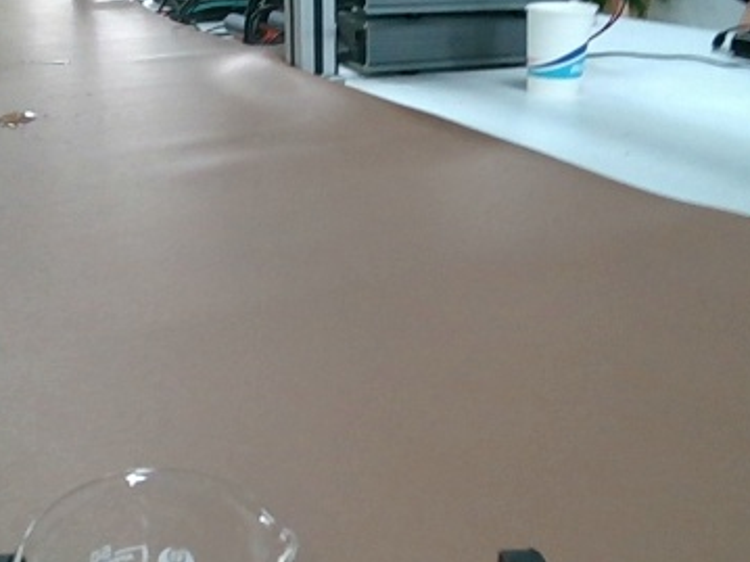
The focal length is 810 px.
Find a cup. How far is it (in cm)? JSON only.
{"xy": [558, 28], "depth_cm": 78.8}
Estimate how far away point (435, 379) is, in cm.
31.2
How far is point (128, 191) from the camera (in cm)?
52.0
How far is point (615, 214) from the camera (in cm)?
47.1
